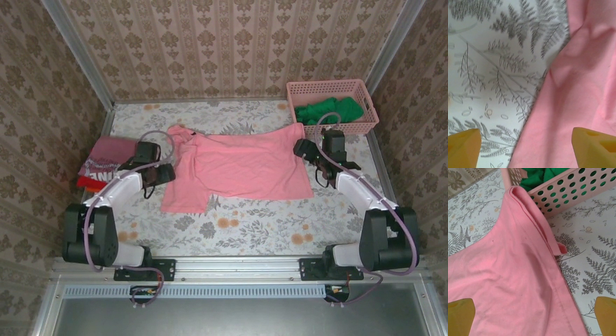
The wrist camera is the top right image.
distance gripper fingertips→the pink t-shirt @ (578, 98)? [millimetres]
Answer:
roughly 68 millimetres
